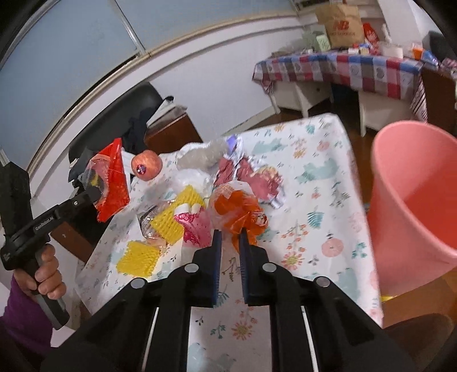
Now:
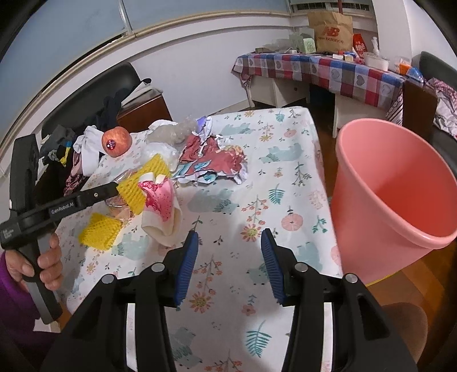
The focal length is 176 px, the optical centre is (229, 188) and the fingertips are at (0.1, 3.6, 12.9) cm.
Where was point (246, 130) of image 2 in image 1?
[279, 147]
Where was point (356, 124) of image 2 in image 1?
[390, 129]
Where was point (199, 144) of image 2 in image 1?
[232, 167]
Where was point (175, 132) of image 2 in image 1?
[206, 155]
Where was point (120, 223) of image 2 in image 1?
[158, 251]
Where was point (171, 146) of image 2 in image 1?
[204, 172]
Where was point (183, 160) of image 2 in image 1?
[218, 185]
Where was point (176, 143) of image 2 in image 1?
[209, 167]
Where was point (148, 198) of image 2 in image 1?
[186, 231]
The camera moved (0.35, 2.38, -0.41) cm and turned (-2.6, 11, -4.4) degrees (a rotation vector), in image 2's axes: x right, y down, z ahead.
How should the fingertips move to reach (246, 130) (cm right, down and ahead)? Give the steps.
Match in image 1: (279, 147)
Lens distortion: small
Without the rotation = (279, 147) rotated by (2.6, -11, 4.4) degrees = (248, 143)
Disparity in y = 143 - 130 = 13 px
Pixels from centre = 143 - 188 = -45 px
Depth = (focal length × move down - pixels from centre × move ahead) / disparity = (176 × 2.38 - (-45) × (-0.41)) / 13 = (418.88 - 18.45) / 13 = 400.43 / 13 = 30.8 cm
Right of the camera ≈ 3.2 cm
Down from the camera ≈ -10.5 cm
Offset = (right, down, depth) - fingertips = (3.2, -10.5, 30.8) - (0.1, 3.6, 12.9) = (3.1, -14.1, 17.9) cm
Between the fingers? no
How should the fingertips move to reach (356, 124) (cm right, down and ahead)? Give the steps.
Match in image 1: (390, 129)
Lens distortion: too large to triangulate
Depth ≈ 19.9 cm
Right of the camera ≈ 19.0 cm
Down from the camera ≈ -9.6 cm
Offset = (right, down, depth) - fingertips = (19.0, -9.6, 19.9) - (0.1, 3.6, 12.9) = (18.9, -13.2, 7.0) cm
Between the fingers? no
